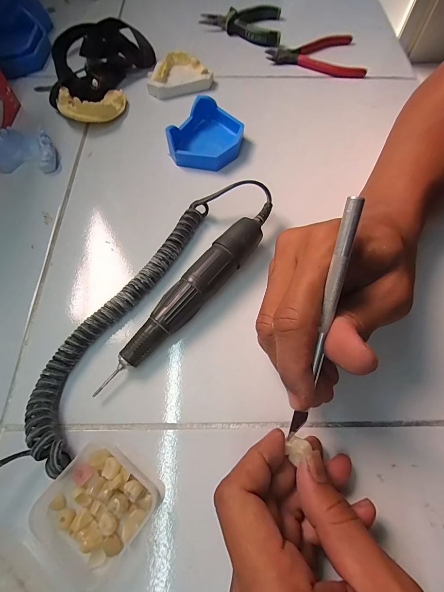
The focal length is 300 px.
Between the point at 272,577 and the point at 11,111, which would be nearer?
the point at 272,577

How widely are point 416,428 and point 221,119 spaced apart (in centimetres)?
33.3

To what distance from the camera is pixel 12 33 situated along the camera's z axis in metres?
0.358

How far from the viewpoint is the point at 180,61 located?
1.154 feet

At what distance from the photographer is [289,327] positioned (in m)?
0.148

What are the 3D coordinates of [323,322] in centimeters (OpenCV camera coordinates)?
(5.2, 1.4, 15.5)

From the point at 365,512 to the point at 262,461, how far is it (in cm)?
6.5

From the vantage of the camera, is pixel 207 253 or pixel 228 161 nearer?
pixel 207 253

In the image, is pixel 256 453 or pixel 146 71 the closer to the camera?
pixel 256 453

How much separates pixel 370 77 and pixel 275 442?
1.422ft

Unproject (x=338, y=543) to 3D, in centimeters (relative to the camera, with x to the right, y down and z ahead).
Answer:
(5.5, 11.7, 14.2)

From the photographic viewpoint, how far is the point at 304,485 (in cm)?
16.2

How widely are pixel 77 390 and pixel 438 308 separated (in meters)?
0.326

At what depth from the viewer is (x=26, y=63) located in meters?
0.358

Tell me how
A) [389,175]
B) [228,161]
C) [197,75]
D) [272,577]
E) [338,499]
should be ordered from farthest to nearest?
[197,75] → [228,161] → [389,175] → [338,499] → [272,577]

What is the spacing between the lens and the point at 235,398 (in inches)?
8.39

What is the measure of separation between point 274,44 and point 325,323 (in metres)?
0.411

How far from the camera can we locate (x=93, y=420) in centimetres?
20.6

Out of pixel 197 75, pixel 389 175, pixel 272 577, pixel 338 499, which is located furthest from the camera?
pixel 197 75

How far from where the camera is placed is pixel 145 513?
0.585 feet

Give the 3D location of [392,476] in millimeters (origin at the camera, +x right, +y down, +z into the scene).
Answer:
(109, 115, 191)

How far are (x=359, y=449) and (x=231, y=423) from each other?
85mm

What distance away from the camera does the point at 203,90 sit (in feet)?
1.163
